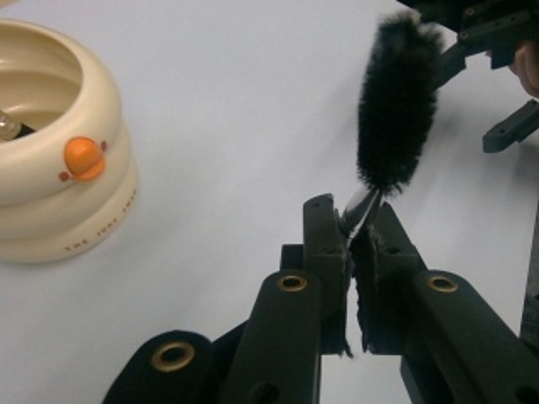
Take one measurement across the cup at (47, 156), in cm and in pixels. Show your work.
Physical span ~ 12.3 cm
Opposite edges: (47, 29), (47, 261)
Span in the image = 261 - 29 = 232 px
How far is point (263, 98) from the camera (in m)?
0.331
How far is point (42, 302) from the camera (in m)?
0.206
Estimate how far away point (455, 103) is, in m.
0.404
